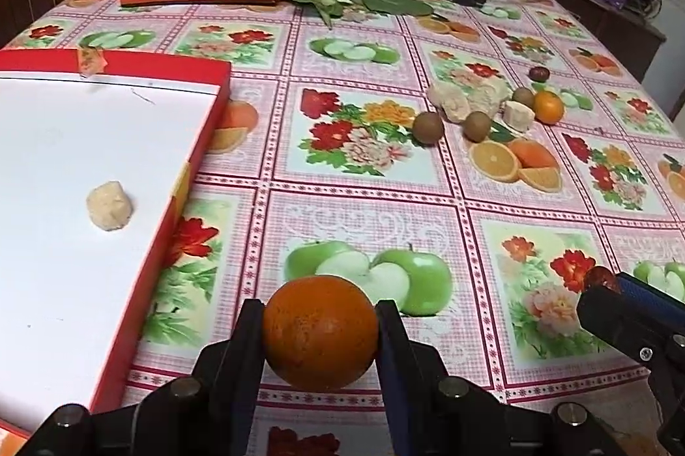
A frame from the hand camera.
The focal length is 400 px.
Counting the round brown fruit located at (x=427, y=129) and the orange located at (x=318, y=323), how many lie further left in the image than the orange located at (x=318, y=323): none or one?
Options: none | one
none

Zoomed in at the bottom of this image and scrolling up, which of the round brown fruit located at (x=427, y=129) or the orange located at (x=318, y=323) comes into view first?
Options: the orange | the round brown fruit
the orange

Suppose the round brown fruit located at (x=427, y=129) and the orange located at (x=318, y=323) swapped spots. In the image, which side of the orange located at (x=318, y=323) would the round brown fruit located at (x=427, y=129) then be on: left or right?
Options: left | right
left

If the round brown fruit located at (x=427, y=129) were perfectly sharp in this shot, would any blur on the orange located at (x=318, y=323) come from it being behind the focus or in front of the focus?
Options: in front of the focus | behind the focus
in front of the focus

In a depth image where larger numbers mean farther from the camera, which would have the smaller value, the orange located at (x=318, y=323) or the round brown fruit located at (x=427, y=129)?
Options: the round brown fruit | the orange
the orange

